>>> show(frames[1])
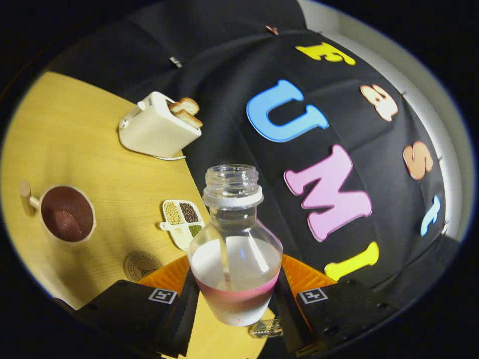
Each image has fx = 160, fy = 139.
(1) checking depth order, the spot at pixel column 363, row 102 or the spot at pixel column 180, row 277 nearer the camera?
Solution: spot at pixel column 180, row 277
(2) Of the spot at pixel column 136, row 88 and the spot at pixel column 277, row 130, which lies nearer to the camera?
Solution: spot at pixel column 277, row 130
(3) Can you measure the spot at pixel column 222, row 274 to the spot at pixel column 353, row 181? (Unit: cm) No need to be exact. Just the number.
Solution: 67
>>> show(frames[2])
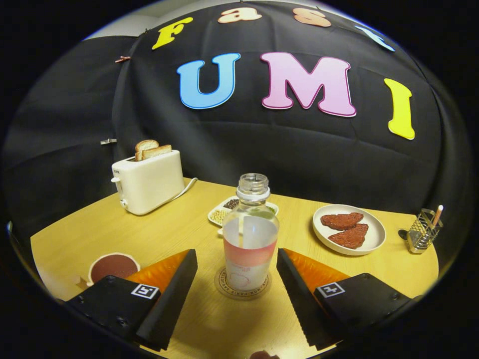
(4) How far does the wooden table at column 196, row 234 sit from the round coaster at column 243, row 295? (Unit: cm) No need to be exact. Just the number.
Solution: 20
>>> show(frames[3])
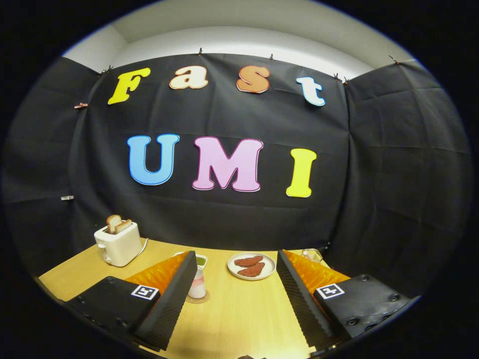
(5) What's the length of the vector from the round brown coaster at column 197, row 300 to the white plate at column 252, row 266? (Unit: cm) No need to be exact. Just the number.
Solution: 29
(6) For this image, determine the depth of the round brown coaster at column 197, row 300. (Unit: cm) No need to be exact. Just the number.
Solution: 35
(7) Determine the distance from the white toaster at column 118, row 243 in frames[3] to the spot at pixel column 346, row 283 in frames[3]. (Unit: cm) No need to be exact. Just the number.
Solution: 67
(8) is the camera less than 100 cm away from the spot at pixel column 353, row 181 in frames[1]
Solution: yes
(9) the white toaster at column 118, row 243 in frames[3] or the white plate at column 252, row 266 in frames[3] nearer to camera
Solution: white toaster
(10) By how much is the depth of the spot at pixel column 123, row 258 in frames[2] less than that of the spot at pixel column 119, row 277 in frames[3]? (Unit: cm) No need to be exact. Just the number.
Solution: 23
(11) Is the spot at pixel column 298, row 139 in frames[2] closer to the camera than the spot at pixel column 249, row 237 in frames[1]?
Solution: no
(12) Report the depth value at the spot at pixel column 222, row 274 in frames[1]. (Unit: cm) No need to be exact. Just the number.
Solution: 8
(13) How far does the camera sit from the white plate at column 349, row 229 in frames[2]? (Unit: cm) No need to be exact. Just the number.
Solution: 30
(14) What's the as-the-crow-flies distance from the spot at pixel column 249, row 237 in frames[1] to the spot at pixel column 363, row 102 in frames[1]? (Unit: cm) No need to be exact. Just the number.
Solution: 89
